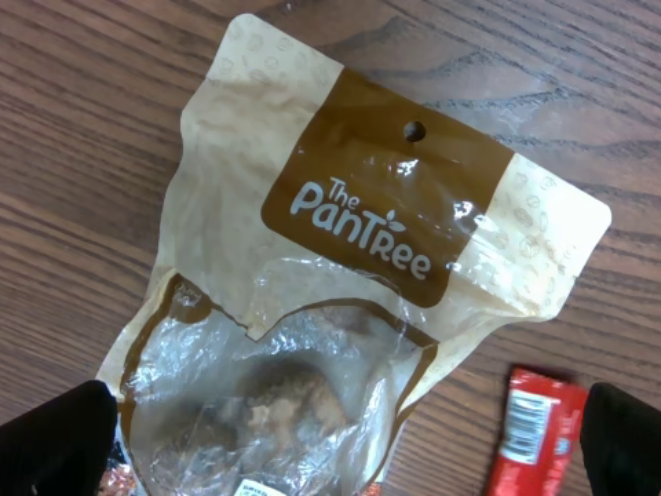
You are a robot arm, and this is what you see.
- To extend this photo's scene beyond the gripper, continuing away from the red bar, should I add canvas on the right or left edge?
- left
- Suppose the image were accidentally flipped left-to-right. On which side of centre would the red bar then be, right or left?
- left
